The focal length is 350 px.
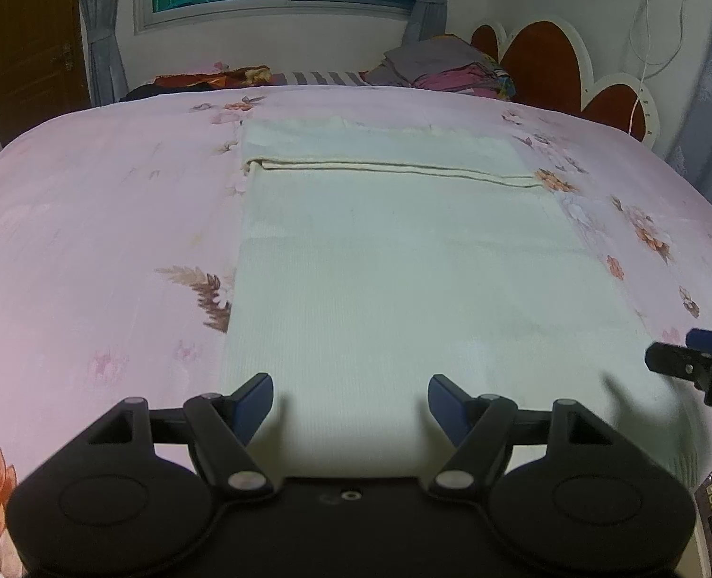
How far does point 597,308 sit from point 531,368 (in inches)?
4.81

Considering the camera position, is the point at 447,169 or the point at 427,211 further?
the point at 447,169

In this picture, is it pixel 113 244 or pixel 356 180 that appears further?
pixel 356 180

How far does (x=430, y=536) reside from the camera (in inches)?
1.79

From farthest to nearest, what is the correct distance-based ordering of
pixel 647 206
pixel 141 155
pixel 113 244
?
pixel 647 206 → pixel 141 155 → pixel 113 244

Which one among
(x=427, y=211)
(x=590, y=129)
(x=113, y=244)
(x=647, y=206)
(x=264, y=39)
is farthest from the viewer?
(x=264, y=39)

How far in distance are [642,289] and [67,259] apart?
1.988 feet

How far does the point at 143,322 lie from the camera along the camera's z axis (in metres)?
0.216

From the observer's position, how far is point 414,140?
1.509 feet

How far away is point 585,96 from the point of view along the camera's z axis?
1103mm

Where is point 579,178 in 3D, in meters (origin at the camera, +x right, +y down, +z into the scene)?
(0.390, -0.195, 0.501)

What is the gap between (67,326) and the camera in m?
0.201

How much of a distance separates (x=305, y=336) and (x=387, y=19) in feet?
7.145

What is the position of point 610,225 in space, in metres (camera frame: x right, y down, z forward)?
(0.362, -0.093, 0.399)

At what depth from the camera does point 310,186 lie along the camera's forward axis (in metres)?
0.350

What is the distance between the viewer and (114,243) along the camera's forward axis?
26.6 centimetres

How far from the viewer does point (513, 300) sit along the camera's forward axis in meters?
0.269

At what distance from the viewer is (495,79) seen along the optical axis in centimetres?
138.5

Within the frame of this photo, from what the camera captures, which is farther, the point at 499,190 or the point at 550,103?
the point at 550,103

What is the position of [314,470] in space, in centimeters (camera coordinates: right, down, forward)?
(-2.2, 9.5, 16.7)

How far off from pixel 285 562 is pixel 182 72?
7.239 ft

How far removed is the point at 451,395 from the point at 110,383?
0.202 meters

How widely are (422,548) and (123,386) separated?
0.689 ft
